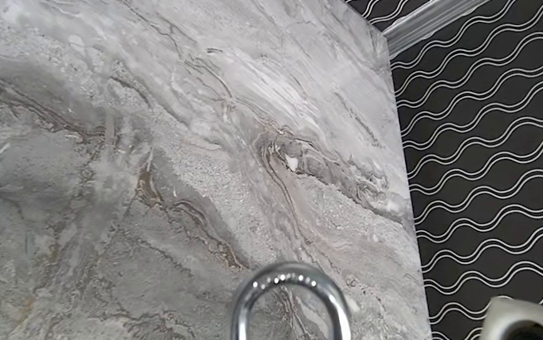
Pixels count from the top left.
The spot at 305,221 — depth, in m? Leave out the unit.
0.493

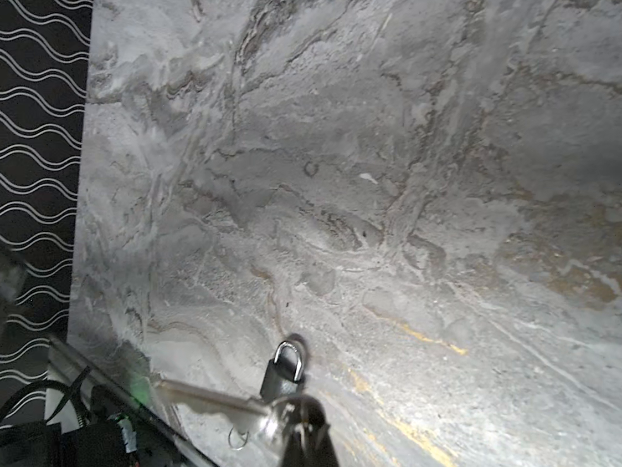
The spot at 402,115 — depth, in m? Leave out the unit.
0.233

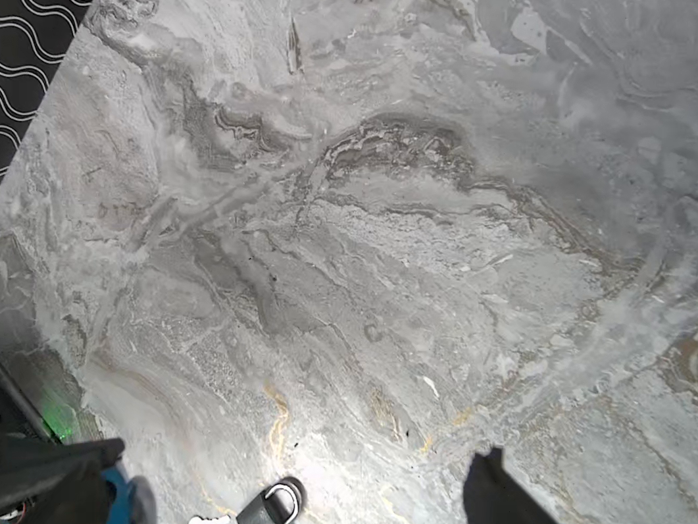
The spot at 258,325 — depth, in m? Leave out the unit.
0.359

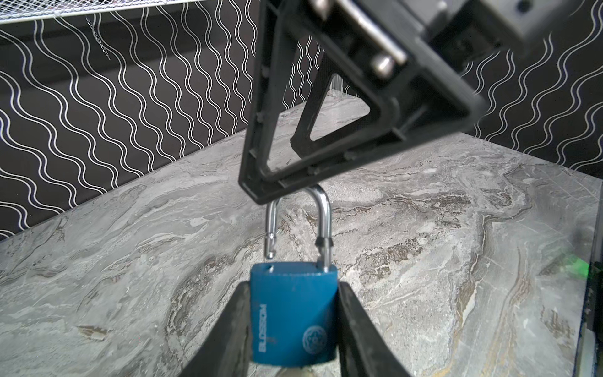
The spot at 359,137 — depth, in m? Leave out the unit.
0.062

